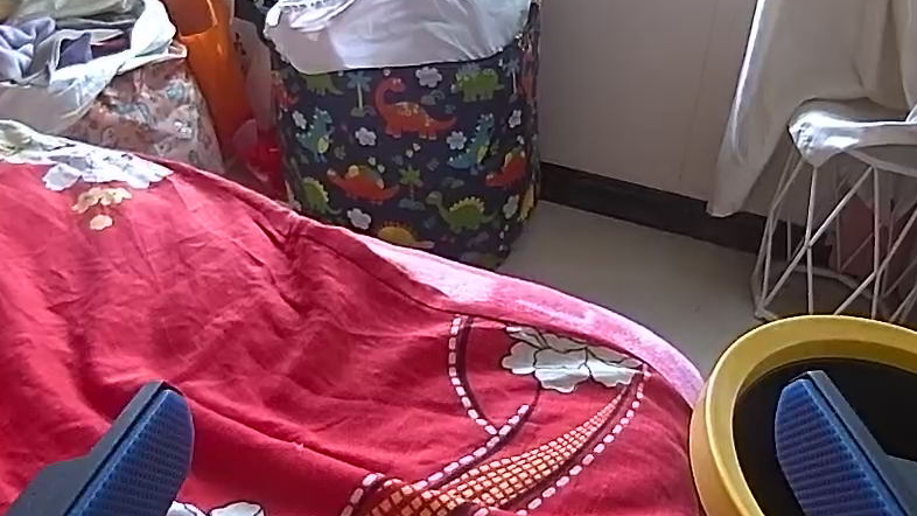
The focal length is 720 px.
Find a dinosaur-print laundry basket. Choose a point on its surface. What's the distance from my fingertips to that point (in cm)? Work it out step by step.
Where the fingertips would meet: at (474, 383), depth ≈ 13.1 cm
Dinosaur-print laundry basket: at (427, 155), depth ≈ 127.0 cm
Forward = object depth − fingertip depth = 127.0 − 13.1 = 113.9 cm
Right of the fingertips ≈ -8.4 cm
Down from the fingertips ≈ -10.5 cm
Straight-line distance = √(forward² + right² + down²) = √(113.9² + (-8.4)² + (-10.5)²) = 114.7 cm
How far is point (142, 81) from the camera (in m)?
1.35
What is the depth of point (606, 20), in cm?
149.9
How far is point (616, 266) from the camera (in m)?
1.49
